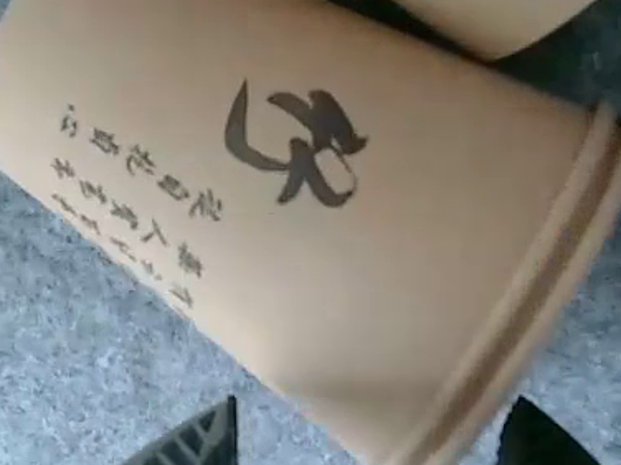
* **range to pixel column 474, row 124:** 10.9cm.
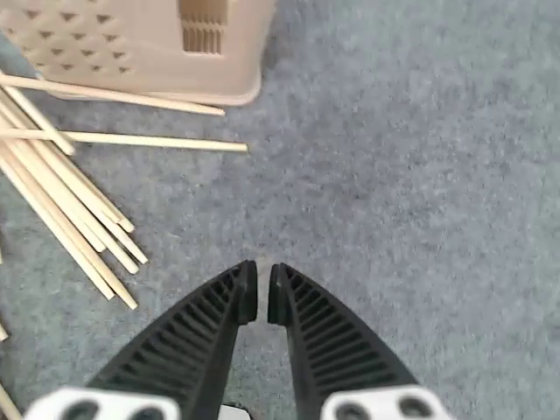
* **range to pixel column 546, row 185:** 31.1cm.
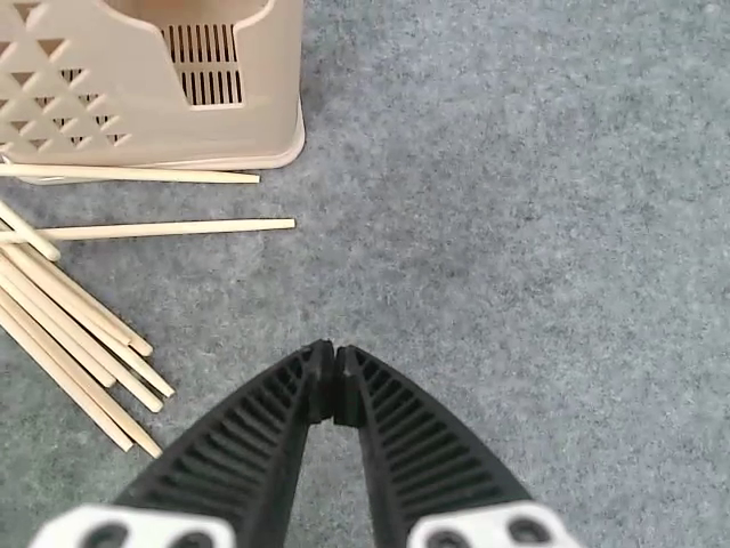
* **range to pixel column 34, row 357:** 22.9cm.
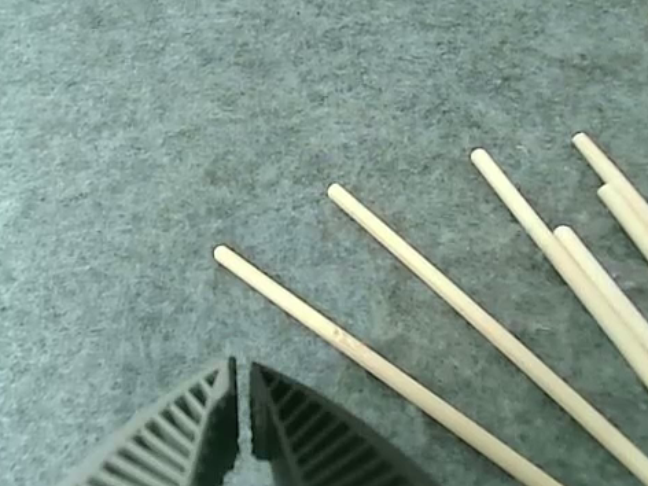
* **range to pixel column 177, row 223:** 21.5cm.
